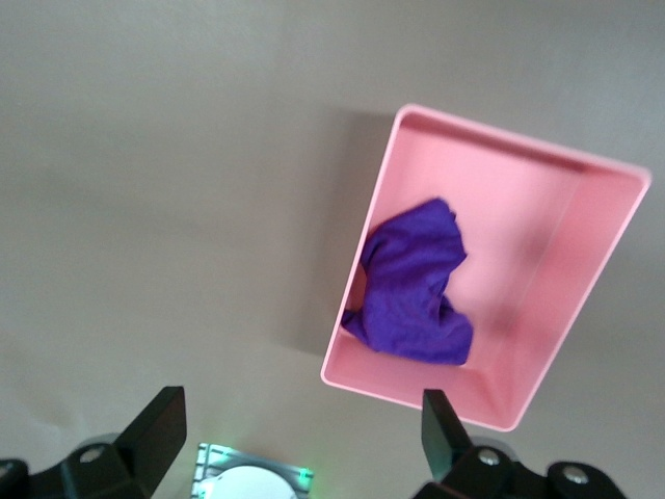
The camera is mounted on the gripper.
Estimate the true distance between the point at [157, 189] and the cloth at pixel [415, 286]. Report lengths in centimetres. 34.9 centimetres
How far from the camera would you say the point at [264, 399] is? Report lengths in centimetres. 62.2 centimetres
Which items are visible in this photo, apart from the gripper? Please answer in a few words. A pink bin, a purple cloth and a partly visible white and green object
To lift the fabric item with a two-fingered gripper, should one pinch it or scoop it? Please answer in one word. Pinch
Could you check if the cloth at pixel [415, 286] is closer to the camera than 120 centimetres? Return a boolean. true
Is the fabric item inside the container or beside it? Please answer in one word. Inside
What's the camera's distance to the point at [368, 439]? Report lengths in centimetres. 63.1 centimetres
